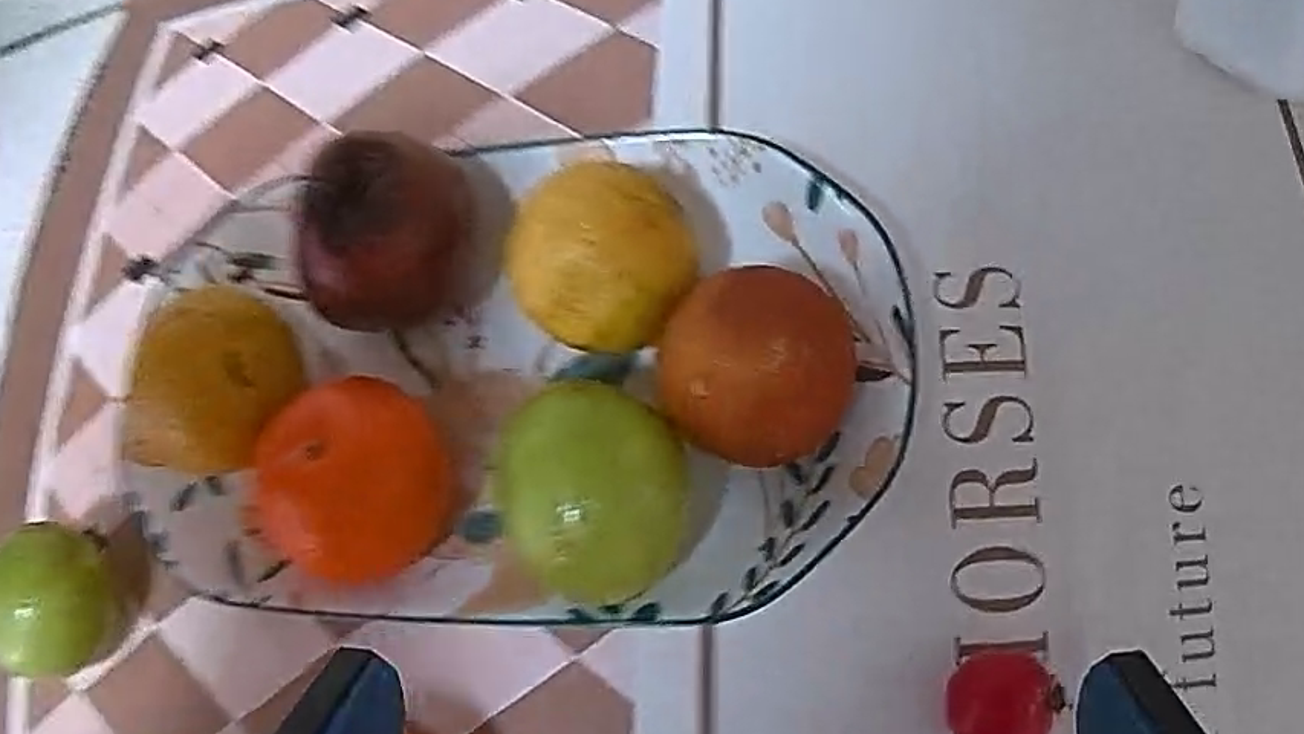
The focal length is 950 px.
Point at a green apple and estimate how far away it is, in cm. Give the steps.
Location: (595, 494)
Edge pixels: (515, 408), (666, 575)
Apparent size = sqrt((666 - 515)**2 + (575 - 408)**2) = 225 px
Actual size ~ 6.0 cm
Depth = focal length * actual size / apparent size = 950 * 6.0 / 225 = 25.3 cm
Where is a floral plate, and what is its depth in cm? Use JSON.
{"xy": [867, 499], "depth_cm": 25.8}
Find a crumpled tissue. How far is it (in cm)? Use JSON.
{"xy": [1272, 25], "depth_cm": 31.6}
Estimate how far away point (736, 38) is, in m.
0.349
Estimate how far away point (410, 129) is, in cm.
35.3
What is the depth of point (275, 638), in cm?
29.2
